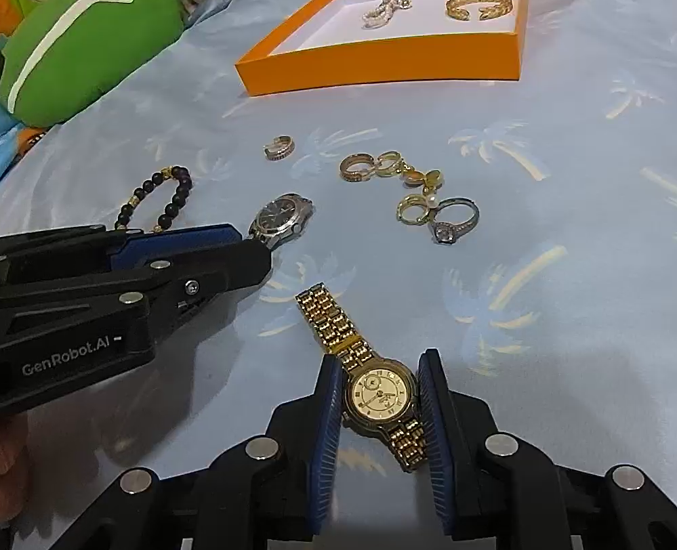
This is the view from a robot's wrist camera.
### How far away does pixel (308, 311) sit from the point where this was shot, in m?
That's 0.15 m.

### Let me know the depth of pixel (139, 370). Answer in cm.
It's 17 cm away.

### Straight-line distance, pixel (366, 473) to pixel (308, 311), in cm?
It's about 6 cm.

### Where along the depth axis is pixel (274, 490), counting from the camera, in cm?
It's 7 cm away.

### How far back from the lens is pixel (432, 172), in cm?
Somewhere near 18 cm.

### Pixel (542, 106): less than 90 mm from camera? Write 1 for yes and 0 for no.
0

